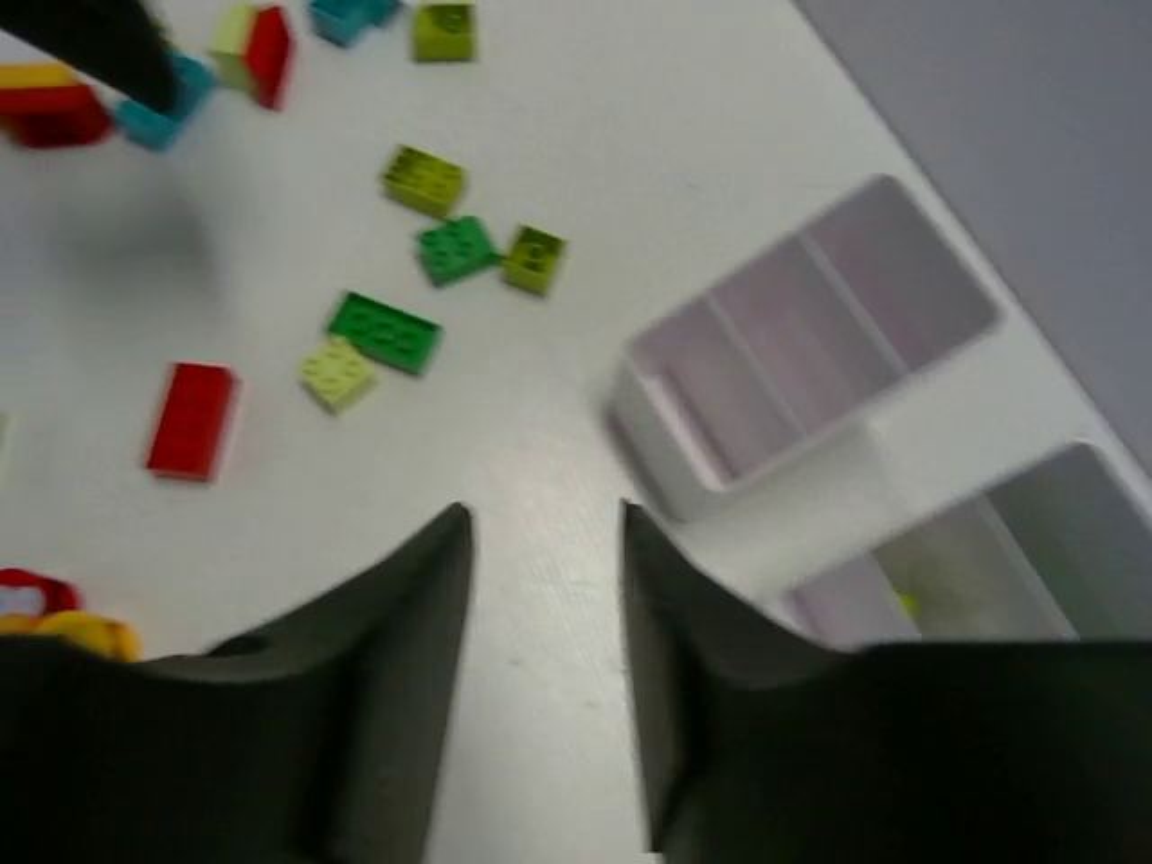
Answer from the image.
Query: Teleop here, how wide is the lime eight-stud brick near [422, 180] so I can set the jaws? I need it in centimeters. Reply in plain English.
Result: 3.5cm wide.
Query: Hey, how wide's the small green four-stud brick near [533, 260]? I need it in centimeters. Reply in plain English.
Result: roughly 3.2cm
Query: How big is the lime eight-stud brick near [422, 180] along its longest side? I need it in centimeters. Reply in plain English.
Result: Estimated 5.2cm.
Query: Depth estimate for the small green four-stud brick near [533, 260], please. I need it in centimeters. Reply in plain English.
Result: The camera is 43.7cm from the small green four-stud brick near [533, 260].
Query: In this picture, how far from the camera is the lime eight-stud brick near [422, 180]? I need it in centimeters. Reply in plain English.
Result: Estimated at 45.0cm.
